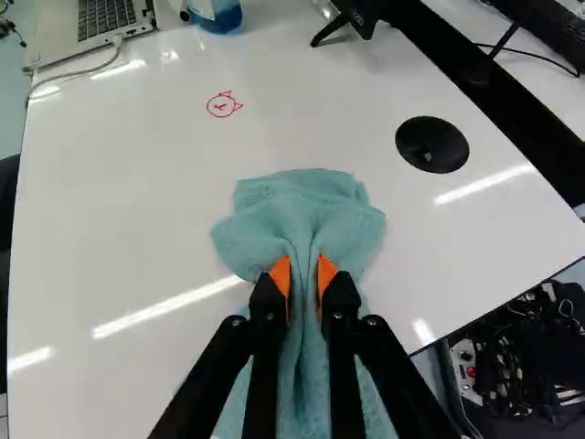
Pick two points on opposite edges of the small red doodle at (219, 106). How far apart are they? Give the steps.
Physical span ≈ 4.0 cm
Edges: (211, 113), (233, 97)
Span in the image = sqrt((233 - 211)^2 + (113 - 97)^2) = 27 px
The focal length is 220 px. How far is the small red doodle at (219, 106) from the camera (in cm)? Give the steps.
Depth = focal length * physical span / span in the image = 220 * 4.0 / 27 = 32.6 cm
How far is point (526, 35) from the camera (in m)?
0.350
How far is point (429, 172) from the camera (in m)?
0.258
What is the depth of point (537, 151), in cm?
28.0
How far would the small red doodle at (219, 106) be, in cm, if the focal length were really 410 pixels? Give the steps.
Depth = focal length * physical span / span in the image = 410 * 4.0 / 27 = 60.7 cm
